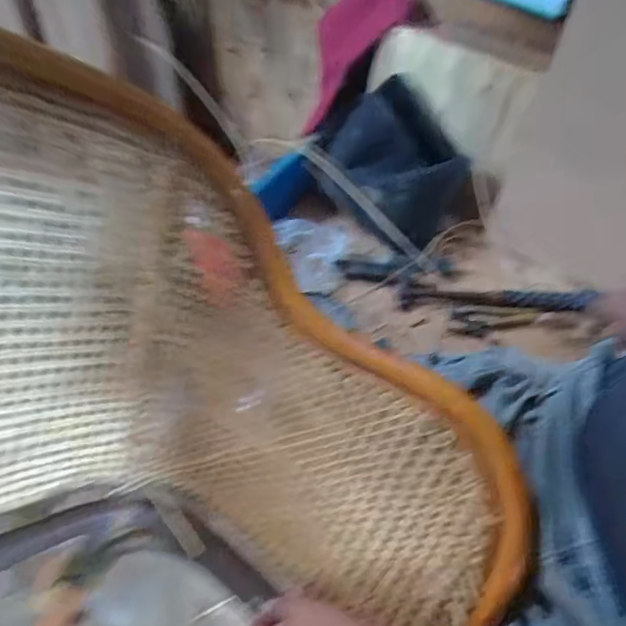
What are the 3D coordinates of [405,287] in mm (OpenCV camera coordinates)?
(133, -37, 691)

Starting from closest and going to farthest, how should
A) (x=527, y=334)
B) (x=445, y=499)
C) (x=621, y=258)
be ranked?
1. (x=445, y=499)
2. (x=527, y=334)
3. (x=621, y=258)

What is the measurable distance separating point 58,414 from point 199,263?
19.5 cm

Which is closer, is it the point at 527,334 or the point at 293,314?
the point at 293,314

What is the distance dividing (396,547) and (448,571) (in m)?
0.05

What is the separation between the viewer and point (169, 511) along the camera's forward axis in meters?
0.54

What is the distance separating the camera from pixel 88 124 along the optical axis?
0.39 m

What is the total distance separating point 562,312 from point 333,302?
30.5 centimetres

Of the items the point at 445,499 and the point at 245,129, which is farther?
the point at 245,129

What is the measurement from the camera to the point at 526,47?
2.244ft

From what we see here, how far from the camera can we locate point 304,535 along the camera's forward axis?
496 millimetres

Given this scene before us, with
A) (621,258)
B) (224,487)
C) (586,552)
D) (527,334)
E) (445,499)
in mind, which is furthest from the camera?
(621,258)

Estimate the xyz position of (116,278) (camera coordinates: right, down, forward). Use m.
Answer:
(-0.184, -0.032, 0.451)

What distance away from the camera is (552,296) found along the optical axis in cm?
64.8

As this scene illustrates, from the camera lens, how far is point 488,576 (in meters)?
0.41

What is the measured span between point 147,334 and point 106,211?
5.13 inches

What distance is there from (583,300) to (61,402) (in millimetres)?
630

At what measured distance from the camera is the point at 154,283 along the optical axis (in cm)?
47.8

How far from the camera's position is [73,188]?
0.39 meters

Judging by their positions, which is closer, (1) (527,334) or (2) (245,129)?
(1) (527,334)

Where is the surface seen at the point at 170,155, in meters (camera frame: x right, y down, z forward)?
(-0.136, -0.151, 0.459)

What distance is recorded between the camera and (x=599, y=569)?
36.5cm

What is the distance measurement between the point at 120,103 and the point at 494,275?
1.805ft
